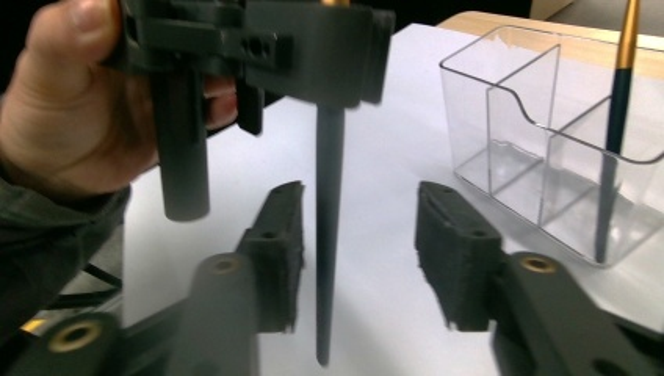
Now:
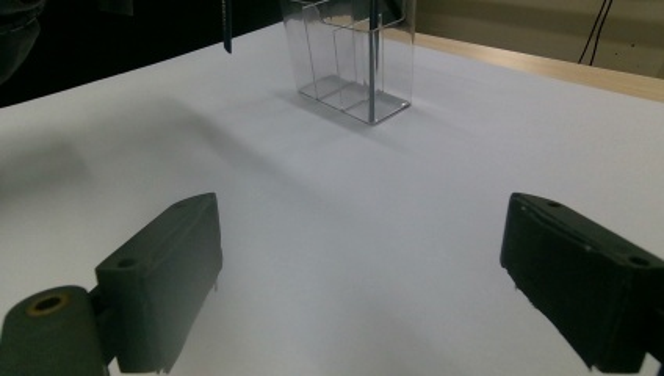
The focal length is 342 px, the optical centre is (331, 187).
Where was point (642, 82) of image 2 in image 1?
out of view
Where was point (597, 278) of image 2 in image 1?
on the gripper
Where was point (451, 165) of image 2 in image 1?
out of view
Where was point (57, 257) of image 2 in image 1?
out of view
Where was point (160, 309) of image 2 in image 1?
on the gripper
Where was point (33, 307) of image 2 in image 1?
on the gripper
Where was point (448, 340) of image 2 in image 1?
out of view
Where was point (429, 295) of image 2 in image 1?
out of view
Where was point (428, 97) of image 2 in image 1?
out of view
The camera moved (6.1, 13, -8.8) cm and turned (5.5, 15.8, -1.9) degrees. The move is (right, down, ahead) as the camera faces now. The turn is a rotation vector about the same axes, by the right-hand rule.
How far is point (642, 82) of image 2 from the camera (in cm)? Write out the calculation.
Same point in image 1: out of view, so can't triangulate
Estimated depth ~ 36.5 cm
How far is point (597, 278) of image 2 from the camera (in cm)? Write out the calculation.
Same point in image 1: it moves with the camera, so can't triangulate
Estimated depth ~ 6.4 cm
